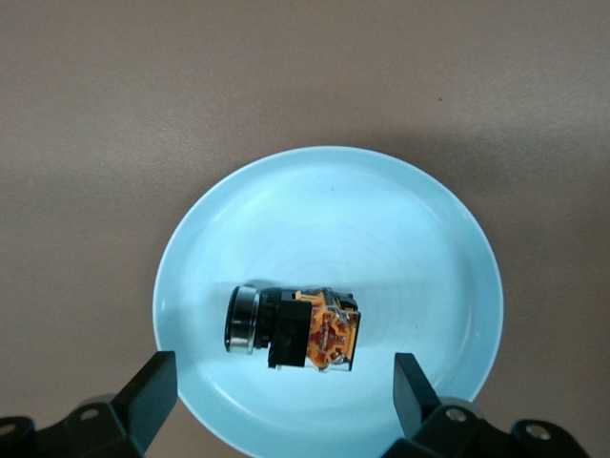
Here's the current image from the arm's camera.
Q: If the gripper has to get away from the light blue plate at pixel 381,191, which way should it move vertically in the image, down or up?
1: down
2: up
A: 1
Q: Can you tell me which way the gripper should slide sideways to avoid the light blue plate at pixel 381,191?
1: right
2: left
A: 2
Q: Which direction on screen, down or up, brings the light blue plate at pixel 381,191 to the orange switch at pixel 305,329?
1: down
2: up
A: 1
